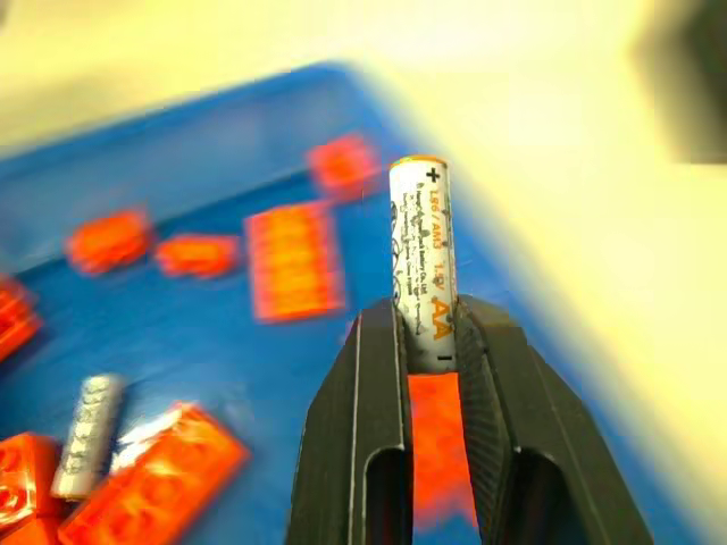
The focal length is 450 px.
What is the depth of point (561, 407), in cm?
6.3
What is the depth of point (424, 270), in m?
0.093
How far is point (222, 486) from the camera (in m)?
0.166
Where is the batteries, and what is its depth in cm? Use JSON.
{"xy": [420, 256], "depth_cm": 9.4}
